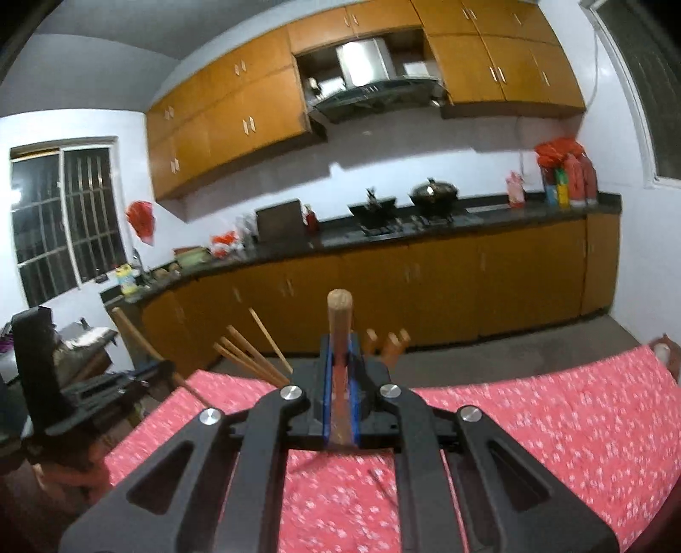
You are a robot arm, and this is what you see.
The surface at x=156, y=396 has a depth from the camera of 1.5 metres.
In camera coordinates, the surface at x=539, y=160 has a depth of 1.4 metres.
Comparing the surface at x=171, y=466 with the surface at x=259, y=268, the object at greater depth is the surface at x=259, y=268.
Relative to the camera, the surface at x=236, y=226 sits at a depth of 2.1 metres.
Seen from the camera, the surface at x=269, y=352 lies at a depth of 1.8 metres.
